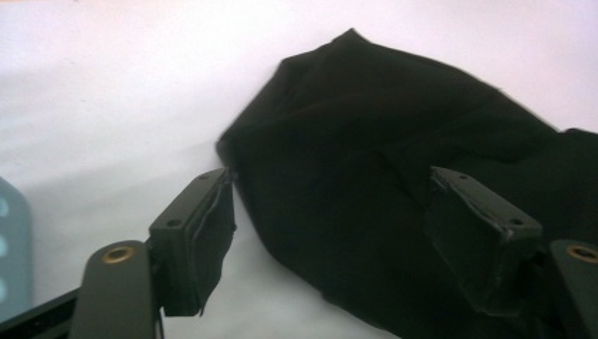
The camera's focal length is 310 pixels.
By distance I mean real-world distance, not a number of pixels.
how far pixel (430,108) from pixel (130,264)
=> Measured point to point, pixel (430,108) and pixel (130,264) are 17cm apart.
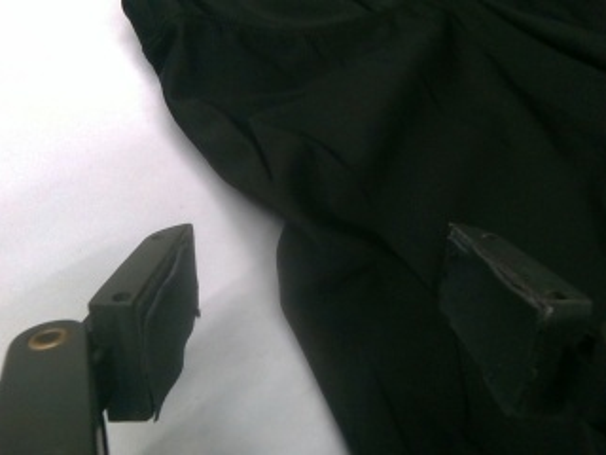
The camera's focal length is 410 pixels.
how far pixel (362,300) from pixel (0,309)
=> Measured point to point, pixel (362,300) and pixel (0,309) are 10cm apart.
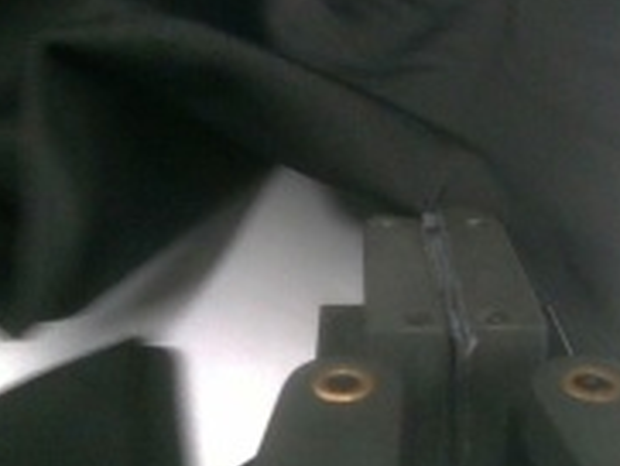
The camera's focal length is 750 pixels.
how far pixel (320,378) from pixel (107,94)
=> Measured point to point, pixel (320,378) and pixel (107,94) are 7cm apart.
